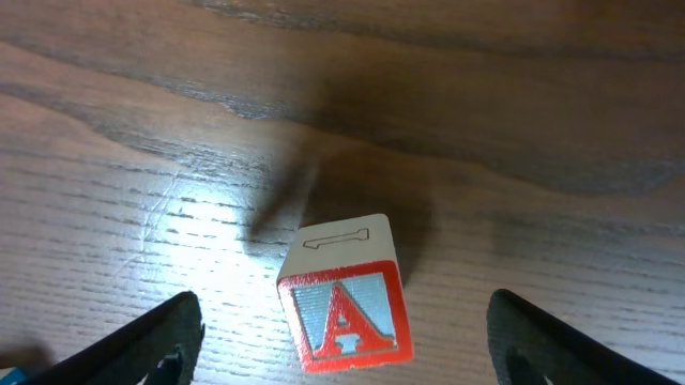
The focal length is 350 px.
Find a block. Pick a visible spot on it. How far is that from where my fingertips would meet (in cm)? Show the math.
Where the fingertips would meet: at (338, 318), depth ≈ 9.5 cm
Block: at (338, 276), depth ≈ 8.2 cm
Forward = object depth - fingertip depth = 8.2 - 9.5 = -1.3 cm
Right of the fingertips ≈ 0.0 cm
Down from the fingertips ≈ -1.5 cm
Straight-line distance = sqrt(forward^2 + right^2 + down^2) = sqrt((-1.3)^2 + 0.0^2 + (-1.5)^2) = 2.0 cm
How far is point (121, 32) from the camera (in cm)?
9.8
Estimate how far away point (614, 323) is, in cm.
11.6
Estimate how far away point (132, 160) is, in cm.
10.8
